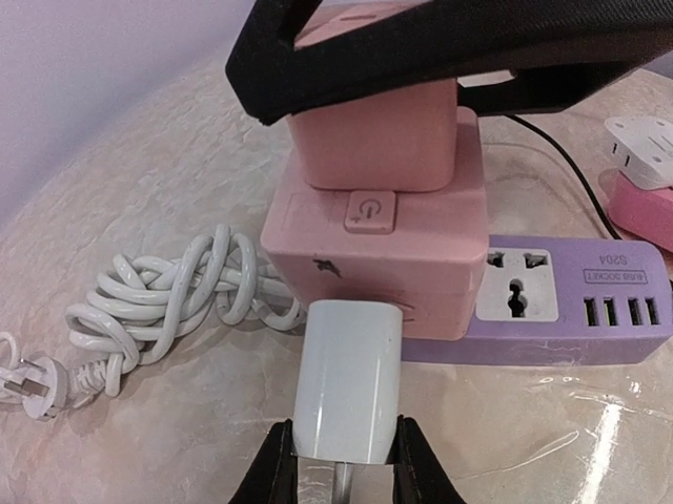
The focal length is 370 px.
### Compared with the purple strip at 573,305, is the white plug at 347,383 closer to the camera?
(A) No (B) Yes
(B)

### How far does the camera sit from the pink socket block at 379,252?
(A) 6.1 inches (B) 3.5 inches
(B)

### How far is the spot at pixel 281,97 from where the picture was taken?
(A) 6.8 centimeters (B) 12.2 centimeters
(A)

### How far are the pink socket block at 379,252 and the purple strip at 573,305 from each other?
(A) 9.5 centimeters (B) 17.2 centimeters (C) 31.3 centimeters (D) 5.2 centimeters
(A)

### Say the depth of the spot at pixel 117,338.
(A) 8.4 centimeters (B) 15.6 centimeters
(B)

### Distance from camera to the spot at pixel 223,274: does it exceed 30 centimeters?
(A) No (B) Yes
(A)

